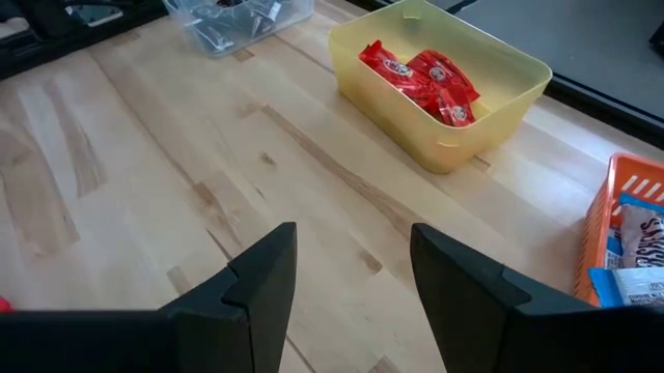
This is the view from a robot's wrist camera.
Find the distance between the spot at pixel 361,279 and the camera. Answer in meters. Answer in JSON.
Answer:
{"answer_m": 0.254}
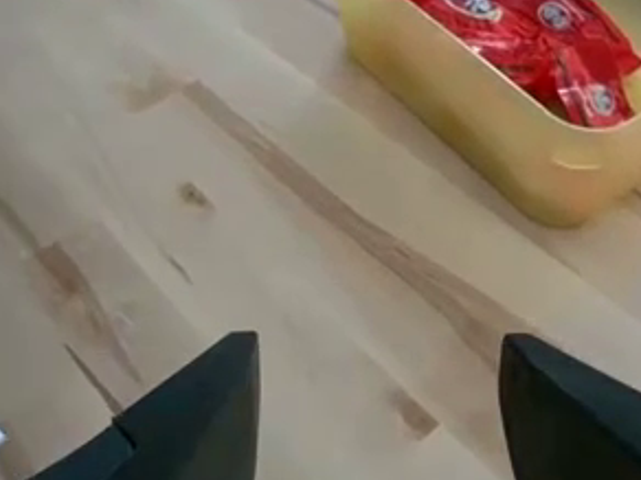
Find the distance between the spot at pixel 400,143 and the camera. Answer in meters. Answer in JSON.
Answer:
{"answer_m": 0.345}
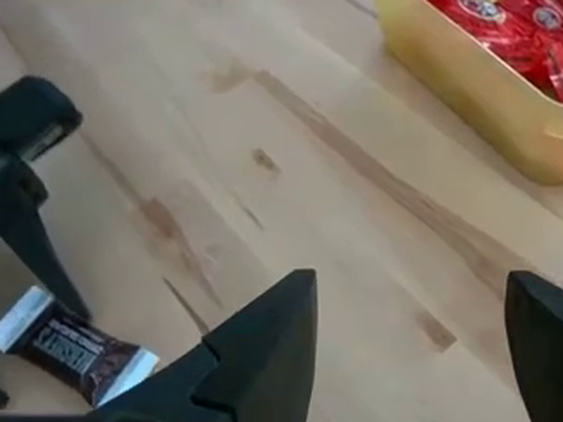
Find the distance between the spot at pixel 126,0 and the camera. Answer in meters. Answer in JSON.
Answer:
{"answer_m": 0.463}
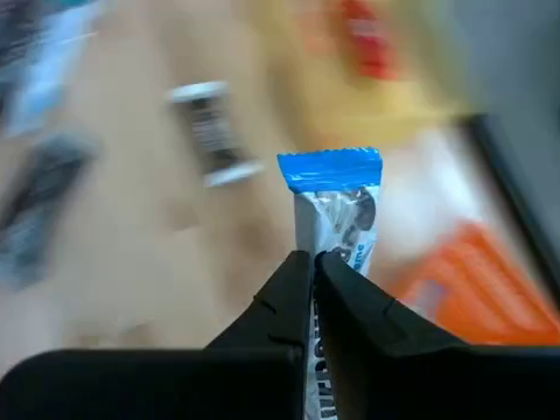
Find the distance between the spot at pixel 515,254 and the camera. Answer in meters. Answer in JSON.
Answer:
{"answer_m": 0.335}
